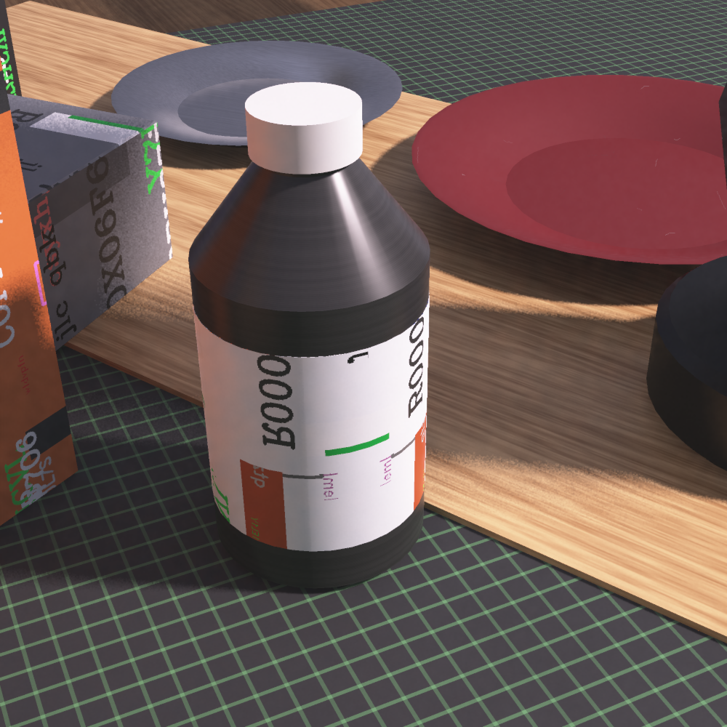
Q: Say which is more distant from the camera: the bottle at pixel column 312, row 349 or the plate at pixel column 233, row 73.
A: plate
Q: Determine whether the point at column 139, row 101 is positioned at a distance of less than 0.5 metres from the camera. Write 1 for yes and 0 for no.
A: 0
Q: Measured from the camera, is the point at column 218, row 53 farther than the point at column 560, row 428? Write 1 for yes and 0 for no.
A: 1
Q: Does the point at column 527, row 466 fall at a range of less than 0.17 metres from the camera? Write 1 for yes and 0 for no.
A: 0
